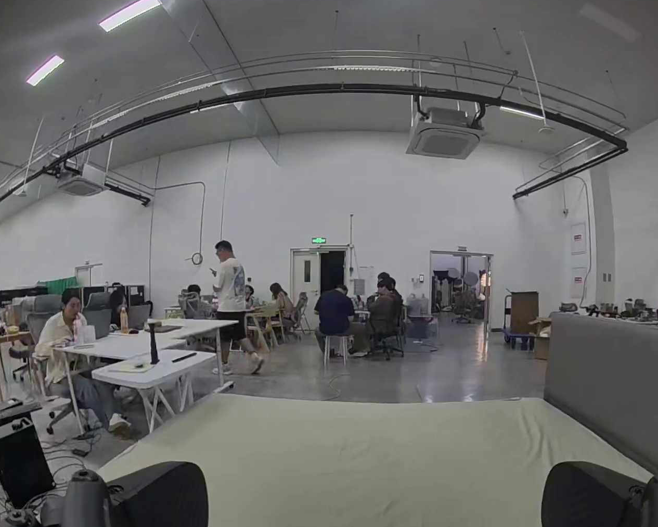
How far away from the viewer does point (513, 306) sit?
492.6 cm

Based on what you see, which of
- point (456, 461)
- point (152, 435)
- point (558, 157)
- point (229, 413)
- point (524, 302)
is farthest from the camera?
point (558, 157)

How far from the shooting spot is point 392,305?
4.431m

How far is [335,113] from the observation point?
6797 millimetres

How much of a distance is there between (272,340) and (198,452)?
455.9 cm

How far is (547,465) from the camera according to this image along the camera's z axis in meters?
0.659

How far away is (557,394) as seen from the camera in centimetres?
112.7

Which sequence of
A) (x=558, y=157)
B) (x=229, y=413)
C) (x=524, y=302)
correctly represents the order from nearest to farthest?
1. (x=229, y=413)
2. (x=524, y=302)
3. (x=558, y=157)

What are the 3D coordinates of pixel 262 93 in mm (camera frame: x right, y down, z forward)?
(-941, -2319, 3625)

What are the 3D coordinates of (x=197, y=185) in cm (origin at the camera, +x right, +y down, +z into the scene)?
(-386.1, -238.0, 818.4)

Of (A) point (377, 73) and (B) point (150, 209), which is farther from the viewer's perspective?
(B) point (150, 209)

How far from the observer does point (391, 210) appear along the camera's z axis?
7.400 m

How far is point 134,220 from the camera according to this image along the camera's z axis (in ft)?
27.681

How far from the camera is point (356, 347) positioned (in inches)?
179.75

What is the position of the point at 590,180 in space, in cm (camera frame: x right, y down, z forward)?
(653.9, -256.1, 552.2)

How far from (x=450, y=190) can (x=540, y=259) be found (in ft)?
10.241

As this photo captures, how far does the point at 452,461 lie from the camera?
81.8 cm

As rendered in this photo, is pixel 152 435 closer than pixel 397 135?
Yes

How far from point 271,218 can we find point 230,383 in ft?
17.511

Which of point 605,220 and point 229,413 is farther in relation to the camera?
point 605,220

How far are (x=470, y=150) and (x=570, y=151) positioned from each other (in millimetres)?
4806

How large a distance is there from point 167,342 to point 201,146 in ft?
26.780

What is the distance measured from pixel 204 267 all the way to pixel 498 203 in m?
8.156
